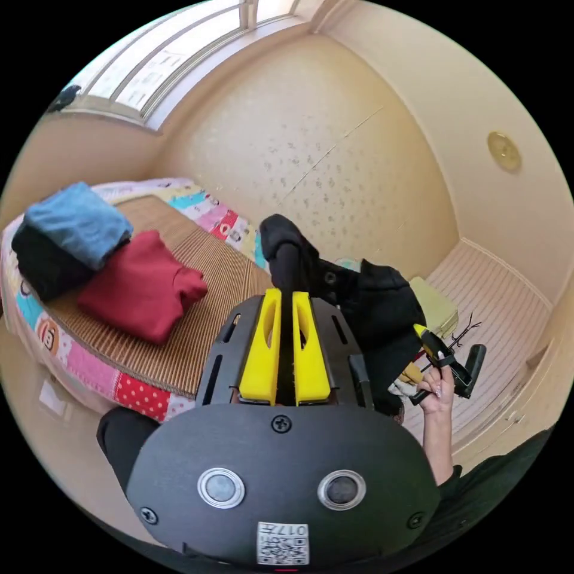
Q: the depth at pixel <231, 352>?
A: 7.4 centimeters.
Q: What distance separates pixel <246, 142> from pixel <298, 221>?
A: 86.3 centimeters.
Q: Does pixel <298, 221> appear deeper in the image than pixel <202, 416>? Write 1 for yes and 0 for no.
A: 1
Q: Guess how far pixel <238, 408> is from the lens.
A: 5.0 centimeters.
